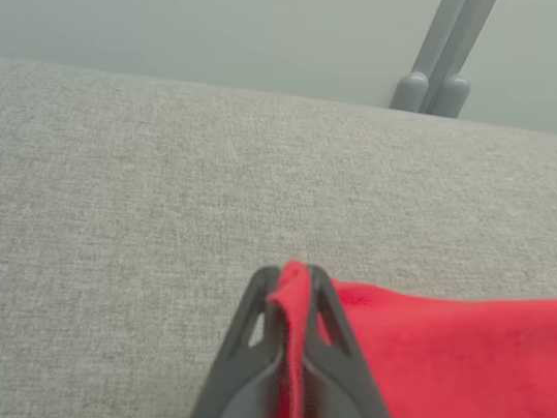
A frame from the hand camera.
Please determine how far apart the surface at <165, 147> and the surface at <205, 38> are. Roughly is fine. 0.35 m
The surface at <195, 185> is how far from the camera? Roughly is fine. 0.22 m
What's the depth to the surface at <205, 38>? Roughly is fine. 0.55 m
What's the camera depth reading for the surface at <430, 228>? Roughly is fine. 0.23 m
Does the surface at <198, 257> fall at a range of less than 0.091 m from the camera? No
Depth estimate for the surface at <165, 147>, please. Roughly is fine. 0.23 m
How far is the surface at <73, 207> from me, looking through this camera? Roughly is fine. 0.19 m
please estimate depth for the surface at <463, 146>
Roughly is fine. 0.29 m
